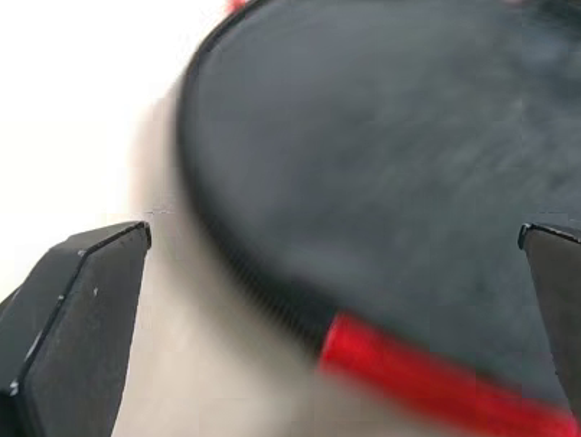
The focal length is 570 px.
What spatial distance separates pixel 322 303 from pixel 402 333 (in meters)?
0.019

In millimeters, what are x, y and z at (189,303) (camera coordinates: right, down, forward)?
(-24, 20, 139)

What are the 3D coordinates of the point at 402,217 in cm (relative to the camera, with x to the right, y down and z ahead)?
(2.8, 0.0, 14.5)

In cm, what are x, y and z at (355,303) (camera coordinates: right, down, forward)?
(1.4, 1.9, 12.7)

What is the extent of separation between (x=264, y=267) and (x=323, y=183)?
0.095 ft

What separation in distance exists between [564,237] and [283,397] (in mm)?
66

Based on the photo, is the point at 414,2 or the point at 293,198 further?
the point at 414,2

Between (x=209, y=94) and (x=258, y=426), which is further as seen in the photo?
(x=209, y=94)

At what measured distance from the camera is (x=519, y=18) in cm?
20.0

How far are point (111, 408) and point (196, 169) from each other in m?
0.082

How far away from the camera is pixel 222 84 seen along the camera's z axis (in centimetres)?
17.1

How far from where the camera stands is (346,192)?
149 mm

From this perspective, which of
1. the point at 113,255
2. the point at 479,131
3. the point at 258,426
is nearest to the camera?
the point at 113,255

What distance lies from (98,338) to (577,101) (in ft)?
0.529

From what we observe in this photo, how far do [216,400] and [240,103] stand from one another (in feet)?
0.275

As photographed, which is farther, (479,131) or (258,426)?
(479,131)

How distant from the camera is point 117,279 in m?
0.085

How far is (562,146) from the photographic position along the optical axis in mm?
166

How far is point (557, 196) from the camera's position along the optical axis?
0.507 ft

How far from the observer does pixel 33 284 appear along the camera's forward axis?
0.233ft

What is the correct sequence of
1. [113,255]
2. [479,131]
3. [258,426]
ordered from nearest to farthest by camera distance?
[113,255], [258,426], [479,131]

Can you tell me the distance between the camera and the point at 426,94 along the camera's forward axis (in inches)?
6.88

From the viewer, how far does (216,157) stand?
153 millimetres
